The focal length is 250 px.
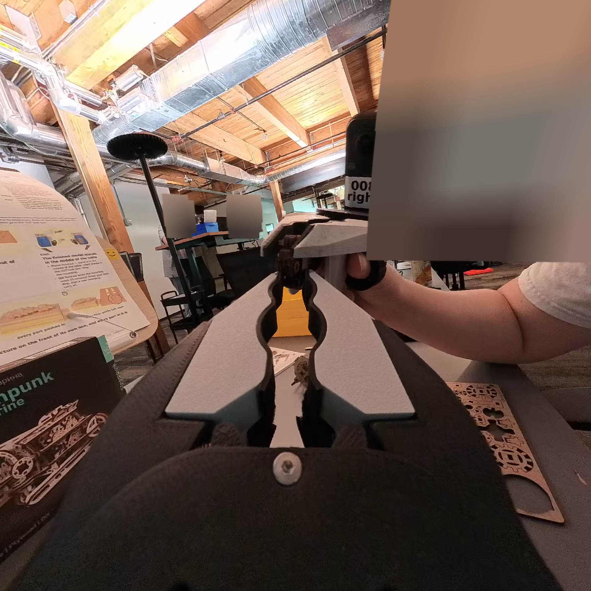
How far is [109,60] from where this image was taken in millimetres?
2261

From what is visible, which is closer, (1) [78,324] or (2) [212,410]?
(2) [212,410]

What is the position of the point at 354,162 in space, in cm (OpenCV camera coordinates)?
(5.5, -12.4, 23.1)

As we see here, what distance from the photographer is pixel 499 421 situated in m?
0.263

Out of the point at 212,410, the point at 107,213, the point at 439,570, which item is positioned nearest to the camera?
the point at 439,570

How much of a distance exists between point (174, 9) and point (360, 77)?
3.315 meters

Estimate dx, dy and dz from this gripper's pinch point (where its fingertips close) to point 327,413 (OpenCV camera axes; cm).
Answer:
(1.0, 4.8, -8.1)

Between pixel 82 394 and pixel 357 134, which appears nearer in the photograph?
pixel 357 134

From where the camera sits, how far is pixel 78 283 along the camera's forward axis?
1.380 feet

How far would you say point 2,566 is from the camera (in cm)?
23.3

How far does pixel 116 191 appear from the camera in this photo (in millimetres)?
4748

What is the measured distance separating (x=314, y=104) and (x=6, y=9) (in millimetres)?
4079

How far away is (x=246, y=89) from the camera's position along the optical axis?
11.477 feet

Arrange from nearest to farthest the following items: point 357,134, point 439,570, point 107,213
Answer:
point 439,570 < point 357,134 < point 107,213

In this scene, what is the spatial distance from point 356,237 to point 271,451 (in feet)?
0.408

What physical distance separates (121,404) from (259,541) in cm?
5.0

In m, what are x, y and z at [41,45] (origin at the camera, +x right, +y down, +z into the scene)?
(-2.398, -2.354, 2.337)

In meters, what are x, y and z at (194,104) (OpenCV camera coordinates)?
(-1.085, -2.058, 2.676)

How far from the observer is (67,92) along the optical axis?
228.3 centimetres

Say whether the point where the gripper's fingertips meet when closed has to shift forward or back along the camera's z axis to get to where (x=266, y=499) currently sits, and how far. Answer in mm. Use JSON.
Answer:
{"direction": "back", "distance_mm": 107}

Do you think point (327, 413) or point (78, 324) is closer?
point (327, 413)

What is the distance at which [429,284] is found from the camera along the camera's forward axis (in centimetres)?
92.1

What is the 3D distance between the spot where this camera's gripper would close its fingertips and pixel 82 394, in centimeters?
33.5

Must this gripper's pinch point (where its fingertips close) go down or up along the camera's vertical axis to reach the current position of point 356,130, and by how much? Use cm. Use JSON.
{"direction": "up", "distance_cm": 12.9}

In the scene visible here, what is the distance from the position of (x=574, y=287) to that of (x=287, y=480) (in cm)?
35.5

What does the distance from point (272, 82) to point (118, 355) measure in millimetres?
4710

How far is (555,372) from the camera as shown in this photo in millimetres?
1339
